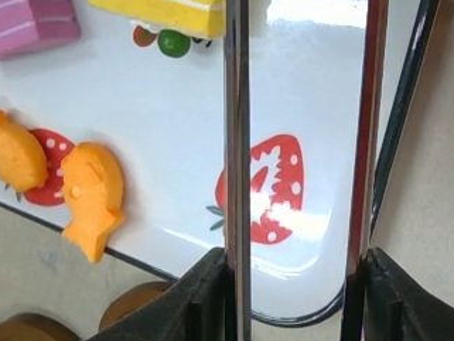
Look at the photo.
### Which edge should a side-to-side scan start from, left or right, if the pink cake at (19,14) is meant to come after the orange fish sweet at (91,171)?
Right.

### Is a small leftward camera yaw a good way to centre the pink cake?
Yes.

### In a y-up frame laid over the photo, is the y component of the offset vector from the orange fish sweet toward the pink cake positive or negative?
Positive.

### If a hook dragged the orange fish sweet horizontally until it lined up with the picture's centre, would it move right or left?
Right.

